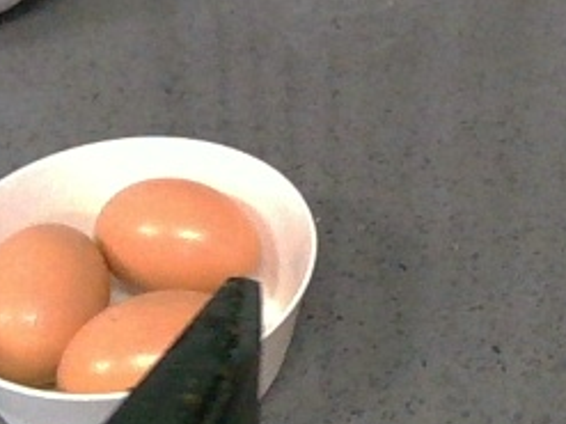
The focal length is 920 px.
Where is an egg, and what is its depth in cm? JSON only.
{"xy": [170, 234], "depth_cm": 30.5}
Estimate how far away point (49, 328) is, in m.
0.271
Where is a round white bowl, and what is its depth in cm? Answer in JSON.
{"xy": [63, 189], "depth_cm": 32.1}
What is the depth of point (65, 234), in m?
0.300
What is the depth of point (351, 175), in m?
0.396
